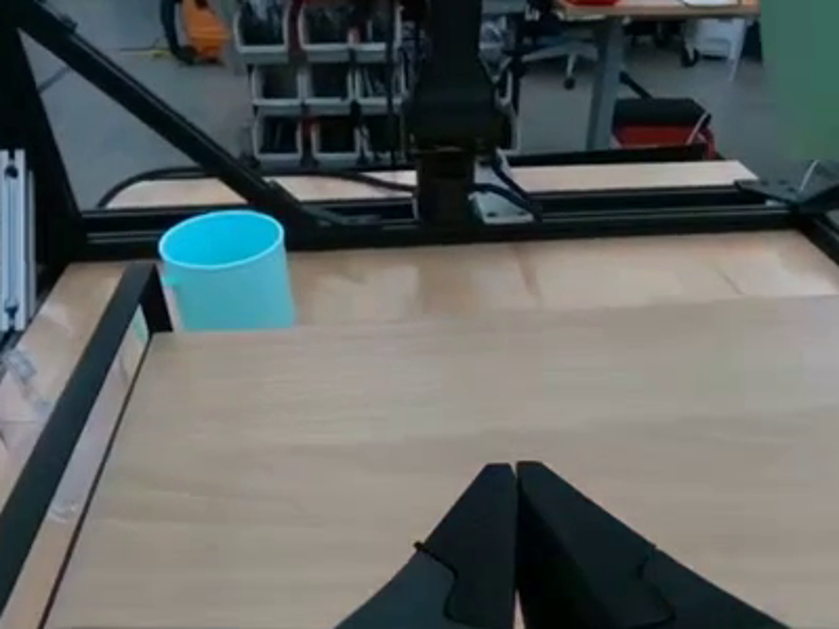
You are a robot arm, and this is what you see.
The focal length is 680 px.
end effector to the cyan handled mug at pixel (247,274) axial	36cm.
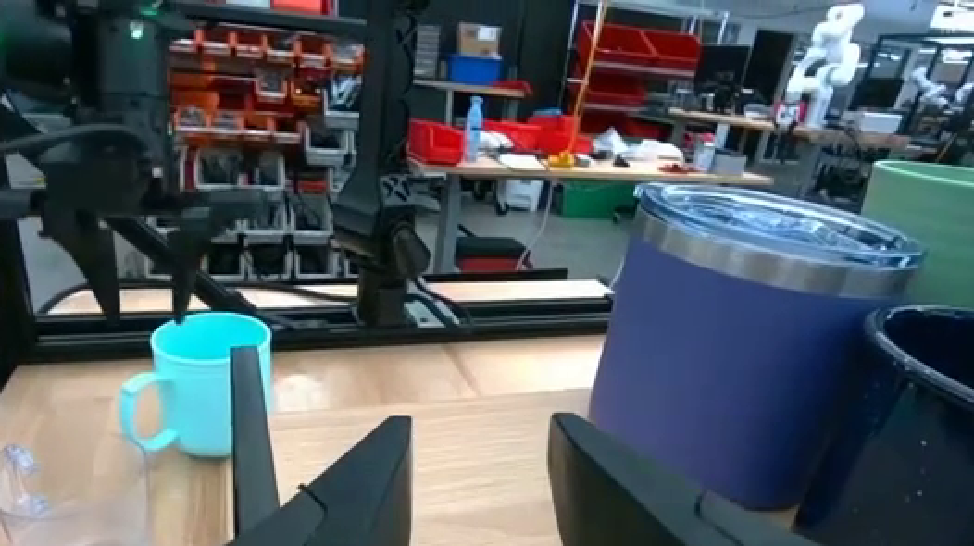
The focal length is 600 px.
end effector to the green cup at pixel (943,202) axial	15cm.
